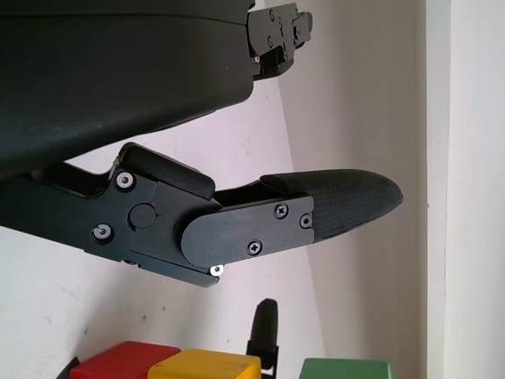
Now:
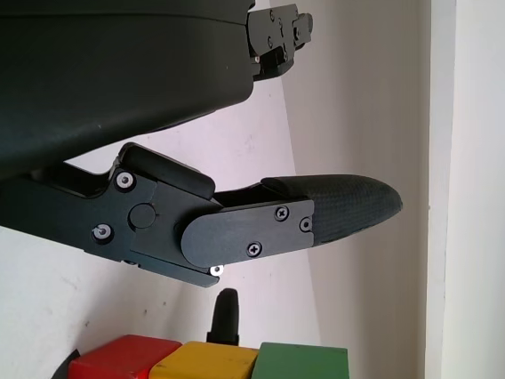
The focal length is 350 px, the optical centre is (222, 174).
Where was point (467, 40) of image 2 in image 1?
[462, 39]
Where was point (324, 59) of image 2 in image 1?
[320, 58]
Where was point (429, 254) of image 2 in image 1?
[427, 252]
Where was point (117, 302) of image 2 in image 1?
[116, 308]
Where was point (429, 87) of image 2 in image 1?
[425, 86]
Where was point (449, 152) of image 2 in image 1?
[445, 151]
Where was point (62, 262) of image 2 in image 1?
[60, 271]
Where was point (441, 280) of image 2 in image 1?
[439, 278]
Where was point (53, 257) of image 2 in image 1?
[51, 266]
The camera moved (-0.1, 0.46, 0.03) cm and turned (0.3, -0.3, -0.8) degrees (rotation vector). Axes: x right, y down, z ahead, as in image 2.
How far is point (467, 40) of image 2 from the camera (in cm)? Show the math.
Same point in image 1: (462, 39)
Lens distortion: small
With the camera's turn undone = (462, 39) rotated by (-0.3, 0.3, 0.8) degrees = (466, 44)
Shift in y = 44 − 40 = 4 px, too small to triangulate
Depth ≈ 41.8 cm
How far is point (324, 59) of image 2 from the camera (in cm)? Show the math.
Same point in image 1: (320, 58)
Lens distortion: small
With the camera's turn undone = (320, 58) rotated by (-0.3, 0.3, 0.8) degrees = (323, 61)
Shift in y = 61 − 59 = 2 px, too small to triangulate
Depth ≈ 50.4 cm
